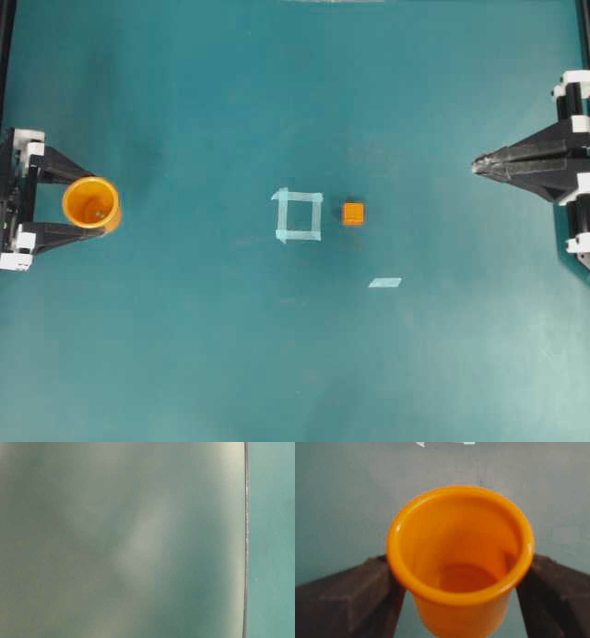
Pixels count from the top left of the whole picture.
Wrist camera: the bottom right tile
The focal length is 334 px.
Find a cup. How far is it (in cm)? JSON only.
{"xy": [460, 561], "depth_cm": 16.5}
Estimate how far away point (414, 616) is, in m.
0.26
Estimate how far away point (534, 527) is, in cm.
30.7
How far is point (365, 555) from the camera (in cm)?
28.9
